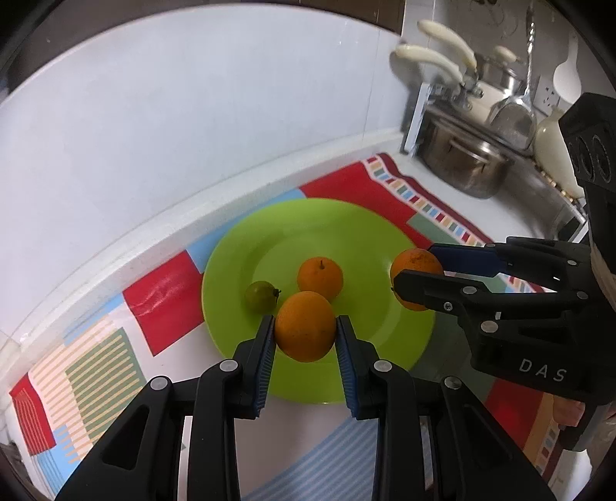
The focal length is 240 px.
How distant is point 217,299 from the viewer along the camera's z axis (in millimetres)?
190

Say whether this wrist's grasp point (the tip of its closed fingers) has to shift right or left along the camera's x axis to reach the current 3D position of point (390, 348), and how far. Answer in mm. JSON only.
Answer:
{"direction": "right", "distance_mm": 70}

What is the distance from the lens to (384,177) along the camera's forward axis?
34.5cm

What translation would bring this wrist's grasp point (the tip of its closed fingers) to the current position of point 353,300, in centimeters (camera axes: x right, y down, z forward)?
(4.4, 0.1, 8.1)

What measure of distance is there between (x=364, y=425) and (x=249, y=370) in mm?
129

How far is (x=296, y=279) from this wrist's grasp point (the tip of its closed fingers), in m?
0.093

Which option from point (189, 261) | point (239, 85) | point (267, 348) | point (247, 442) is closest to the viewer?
point (267, 348)

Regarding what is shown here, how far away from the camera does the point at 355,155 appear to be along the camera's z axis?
0.329 m

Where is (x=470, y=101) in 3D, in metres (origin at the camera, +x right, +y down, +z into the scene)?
(0.280, -0.272, 0.260)

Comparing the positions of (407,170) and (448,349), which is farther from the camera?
(407,170)

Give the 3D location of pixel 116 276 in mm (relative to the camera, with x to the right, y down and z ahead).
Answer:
(-184, 14, 177)

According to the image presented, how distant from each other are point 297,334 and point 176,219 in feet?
0.589

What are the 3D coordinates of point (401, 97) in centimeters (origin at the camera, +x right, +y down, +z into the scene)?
(17.4, -29.8, 32.9)

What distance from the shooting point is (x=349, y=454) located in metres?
0.133

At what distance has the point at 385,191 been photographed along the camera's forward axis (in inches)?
12.72

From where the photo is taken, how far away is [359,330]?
194 millimetres

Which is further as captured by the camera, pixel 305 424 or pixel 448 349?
pixel 448 349

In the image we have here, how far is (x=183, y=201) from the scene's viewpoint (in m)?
0.208

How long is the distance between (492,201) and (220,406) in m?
0.529

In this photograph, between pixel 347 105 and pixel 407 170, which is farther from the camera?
pixel 407 170

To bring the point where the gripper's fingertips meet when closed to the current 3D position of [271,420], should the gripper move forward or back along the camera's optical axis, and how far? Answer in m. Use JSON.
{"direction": "forward", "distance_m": 0.019}

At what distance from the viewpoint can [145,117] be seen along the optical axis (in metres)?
0.128

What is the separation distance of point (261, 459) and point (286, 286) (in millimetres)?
152

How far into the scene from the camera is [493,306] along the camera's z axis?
0.222ft

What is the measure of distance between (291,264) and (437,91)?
43.5 cm

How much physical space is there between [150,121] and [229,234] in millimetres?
136

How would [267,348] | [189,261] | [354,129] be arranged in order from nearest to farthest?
1. [267,348]
2. [189,261]
3. [354,129]
